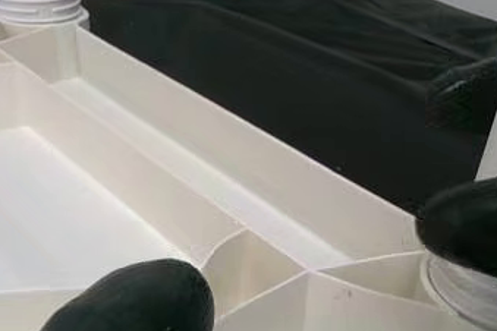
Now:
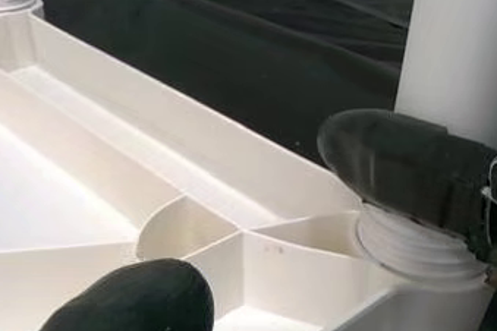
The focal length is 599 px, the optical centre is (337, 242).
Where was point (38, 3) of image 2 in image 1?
[84, 15]
